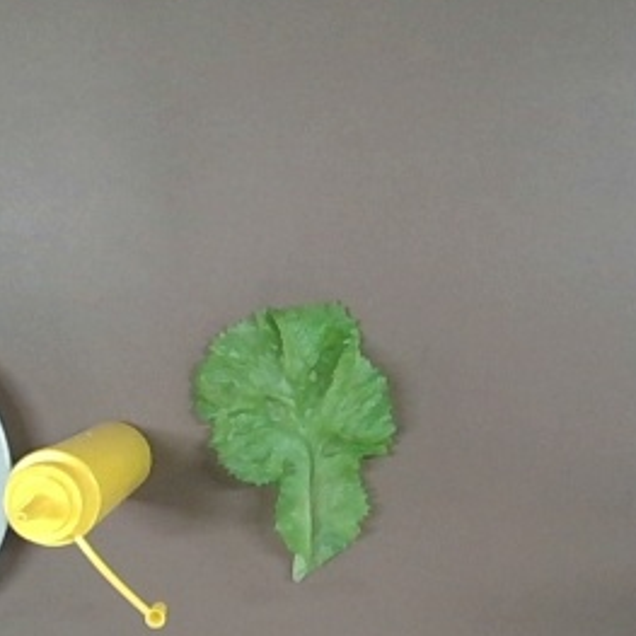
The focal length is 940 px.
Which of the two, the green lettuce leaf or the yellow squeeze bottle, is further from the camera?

The green lettuce leaf.

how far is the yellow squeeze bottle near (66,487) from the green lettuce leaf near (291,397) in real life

16.8 cm.

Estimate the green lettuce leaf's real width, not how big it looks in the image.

10.6 cm.

